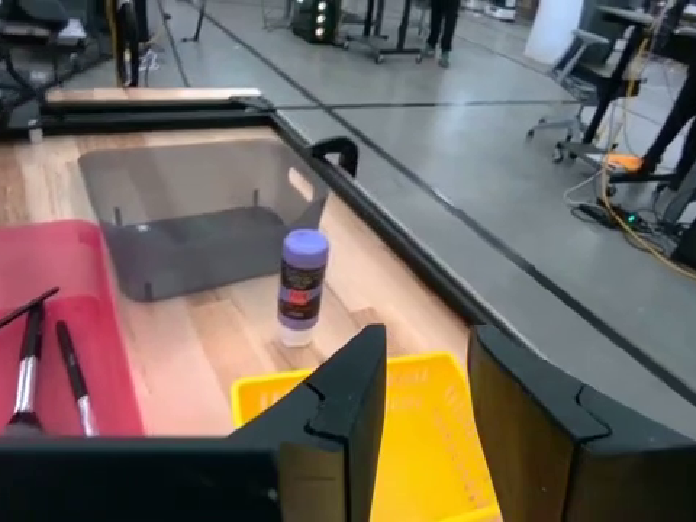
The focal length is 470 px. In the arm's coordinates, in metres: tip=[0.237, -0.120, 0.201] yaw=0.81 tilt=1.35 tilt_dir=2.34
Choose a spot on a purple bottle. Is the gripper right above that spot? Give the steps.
Purple bottle: pixel (305, 253)
Where the gripper would land: below the image
Offset right in the image ~ -0.047 m
Offset up in the image ~ 0.202 m
Image right, in the arm's axes = (cos(yaw), sin(yaw)) = (cos(0.81), sin(0.81)) = (0.689, 0.724)
Image up, in the arm's axes = (-sin(yaw), cos(yaw)) = (-0.724, 0.689)
Move = offset right * image right + offset up * image up = -0.047 * (0.689, 0.724) + 0.202 * (-0.724, 0.689) = (-0.179, 0.105) m
New position = tip + move = (0.237, -0.120) + (-0.179, 0.105) = (0.058, -0.015) m
Distance to move = sqrt((-0.179)**2 + 0.105**2) = 0.208 m
Lined up (within 0.02 m)? 0.208 >= 0.02, so no
